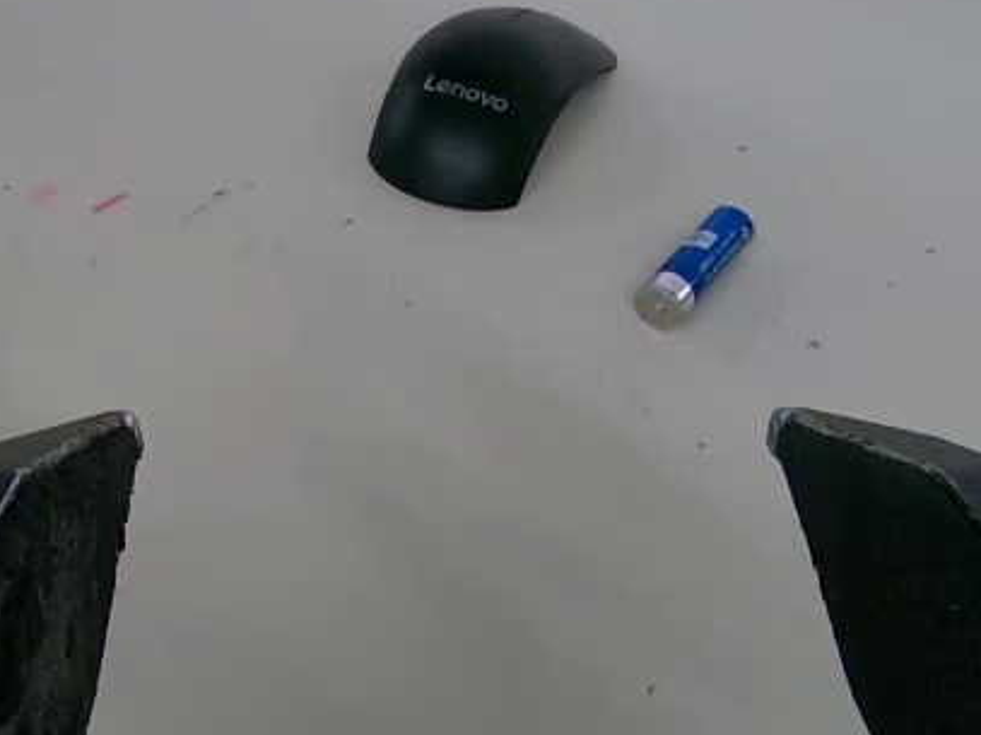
What width must the gripper clear to close on the smooth glossy black mouse cover located at (x=480, y=87) in mm? Digits only.

48

Camera-to-smooth glossy black mouse cover located at (x=480, y=87) range in mm? Digits only.

267

